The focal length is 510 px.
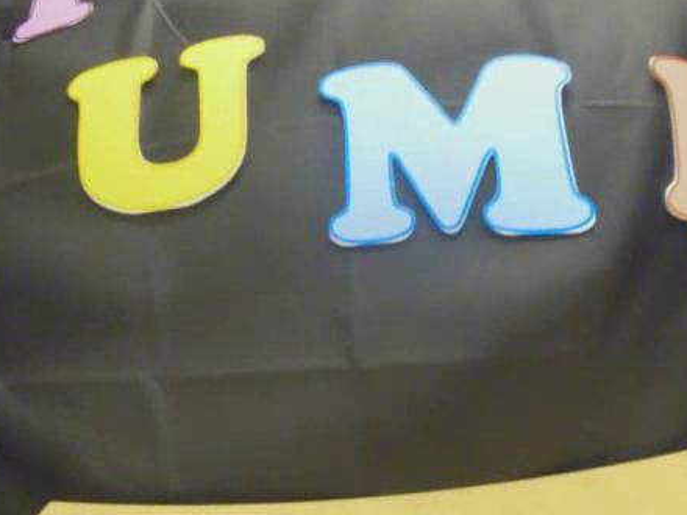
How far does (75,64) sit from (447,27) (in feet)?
2.153

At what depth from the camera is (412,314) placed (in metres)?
0.764

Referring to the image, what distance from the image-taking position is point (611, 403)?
0.756 m

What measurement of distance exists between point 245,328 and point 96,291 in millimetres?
272

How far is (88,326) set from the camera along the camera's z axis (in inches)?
30.12

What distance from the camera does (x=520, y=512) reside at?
550mm

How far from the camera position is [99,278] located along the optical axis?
767mm

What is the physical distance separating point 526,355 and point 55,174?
884 mm

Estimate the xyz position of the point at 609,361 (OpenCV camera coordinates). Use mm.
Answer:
(456, 182, 753)

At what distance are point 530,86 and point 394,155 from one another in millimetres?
279

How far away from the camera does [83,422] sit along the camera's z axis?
76.1cm

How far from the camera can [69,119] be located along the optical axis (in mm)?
777

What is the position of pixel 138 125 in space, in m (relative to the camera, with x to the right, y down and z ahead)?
(-0.340, -0.269, 0.773)

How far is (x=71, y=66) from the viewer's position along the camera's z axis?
780 millimetres

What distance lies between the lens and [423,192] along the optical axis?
2.503ft

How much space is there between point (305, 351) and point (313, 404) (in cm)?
9.9

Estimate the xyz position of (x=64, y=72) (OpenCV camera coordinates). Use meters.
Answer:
(-0.513, -0.429, 0.779)

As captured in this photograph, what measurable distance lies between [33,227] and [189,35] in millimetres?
457
